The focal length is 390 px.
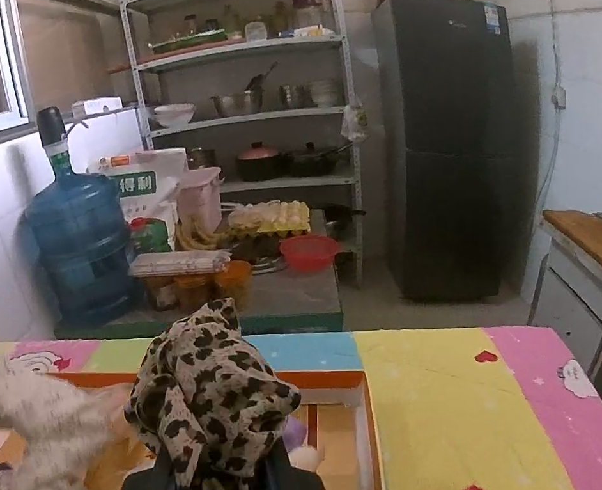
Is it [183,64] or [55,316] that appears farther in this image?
[183,64]

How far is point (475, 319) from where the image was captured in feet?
5.88

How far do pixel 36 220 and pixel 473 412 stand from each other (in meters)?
1.03

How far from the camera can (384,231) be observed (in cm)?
225.3

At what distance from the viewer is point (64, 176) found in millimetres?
877

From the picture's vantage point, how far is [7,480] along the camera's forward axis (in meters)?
0.11

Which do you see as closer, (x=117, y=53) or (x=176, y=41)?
(x=176, y=41)

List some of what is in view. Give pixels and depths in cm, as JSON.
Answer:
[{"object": "fridge", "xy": [445, 144], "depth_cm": 164.3}, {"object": "leopard-print scarf", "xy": [215, 393], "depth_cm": 10.0}, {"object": "white cloth", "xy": [38, 445], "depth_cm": 12.0}, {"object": "colourful cartoon cover", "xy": [485, 431], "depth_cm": 23.5}]

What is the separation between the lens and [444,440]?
0.760 feet

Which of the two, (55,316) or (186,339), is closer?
(186,339)

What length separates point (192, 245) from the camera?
130.1 centimetres

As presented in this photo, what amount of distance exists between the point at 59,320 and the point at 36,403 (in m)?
1.04

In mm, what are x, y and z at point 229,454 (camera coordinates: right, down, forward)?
(-17, 54, 90)

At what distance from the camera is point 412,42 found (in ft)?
4.85

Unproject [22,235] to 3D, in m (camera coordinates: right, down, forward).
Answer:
(-0.727, -0.064, 0.856)

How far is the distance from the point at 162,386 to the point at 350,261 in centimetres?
205.5

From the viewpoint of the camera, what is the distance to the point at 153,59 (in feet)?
5.37

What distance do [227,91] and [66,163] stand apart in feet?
4.31
